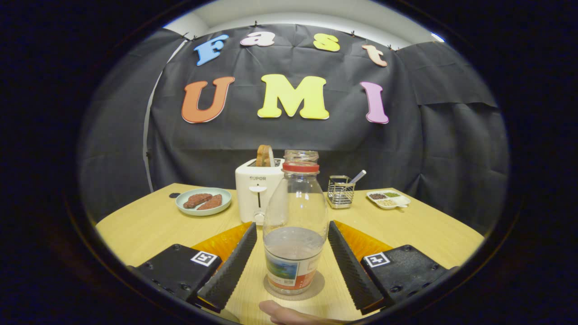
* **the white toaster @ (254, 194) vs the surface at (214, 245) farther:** The white toaster @ (254, 194).
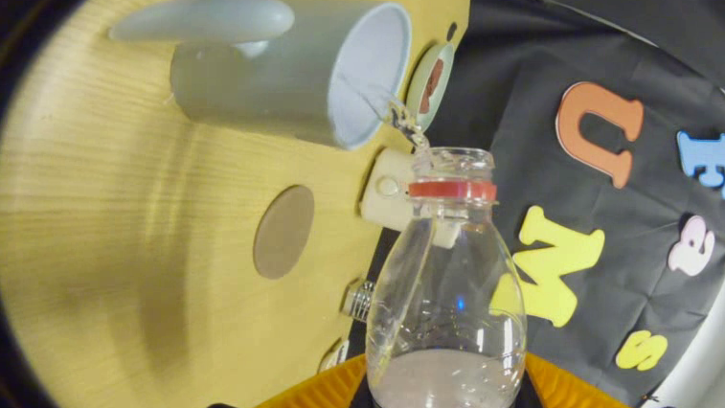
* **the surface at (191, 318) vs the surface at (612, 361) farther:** The surface at (612, 361).
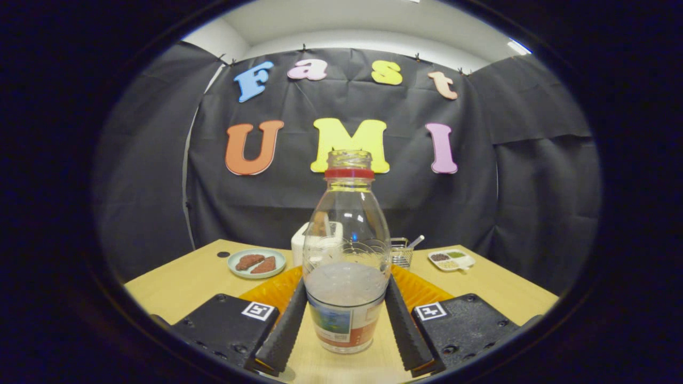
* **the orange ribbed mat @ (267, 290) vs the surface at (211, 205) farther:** The surface at (211, 205).
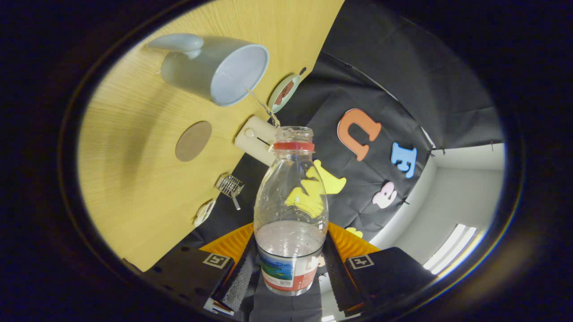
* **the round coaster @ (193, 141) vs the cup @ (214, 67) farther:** The round coaster.
